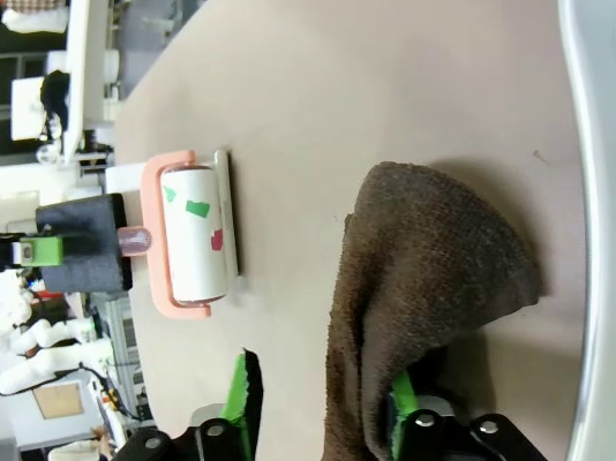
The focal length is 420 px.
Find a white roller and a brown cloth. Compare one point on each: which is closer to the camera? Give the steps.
White roller: at (195, 236), depth ≈ 31.9 cm
Brown cloth: at (434, 267), depth ≈ 12.1 cm
Compare the depths: 12.1 < 31.9
Closer: brown cloth
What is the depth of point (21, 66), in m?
4.280
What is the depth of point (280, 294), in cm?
30.7
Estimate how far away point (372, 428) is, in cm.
12.7
